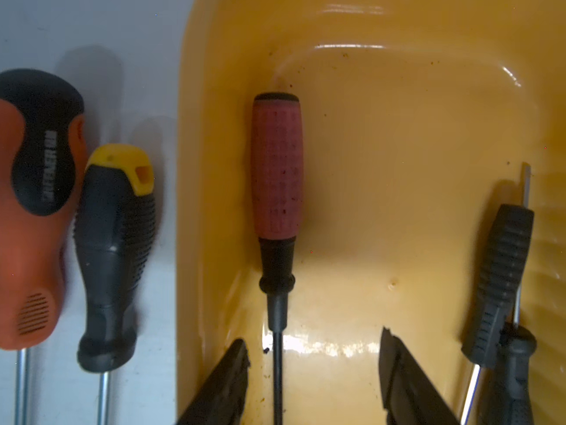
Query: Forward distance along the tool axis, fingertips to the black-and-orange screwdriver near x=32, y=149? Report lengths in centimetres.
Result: 3.4 centimetres.
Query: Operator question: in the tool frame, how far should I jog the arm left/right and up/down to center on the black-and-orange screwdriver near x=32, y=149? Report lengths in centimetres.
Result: 9.8 centimetres to the left, 5.2 centimetres up.
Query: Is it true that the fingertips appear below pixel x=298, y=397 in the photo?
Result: No.
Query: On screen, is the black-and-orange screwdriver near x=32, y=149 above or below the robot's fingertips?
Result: Above.
